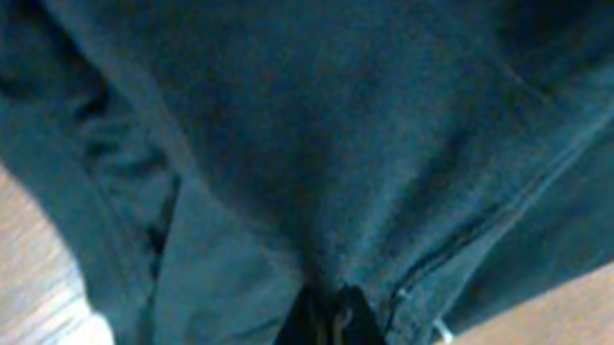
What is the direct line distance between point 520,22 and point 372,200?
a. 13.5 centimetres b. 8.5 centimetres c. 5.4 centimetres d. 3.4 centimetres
b. 8.5 centimetres
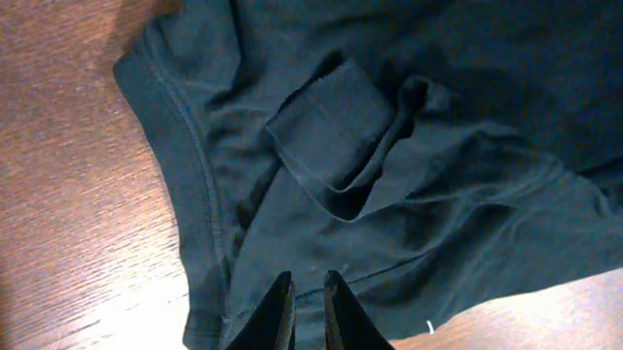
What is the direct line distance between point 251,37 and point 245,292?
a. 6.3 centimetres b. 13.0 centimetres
b. 13.0 centimetres
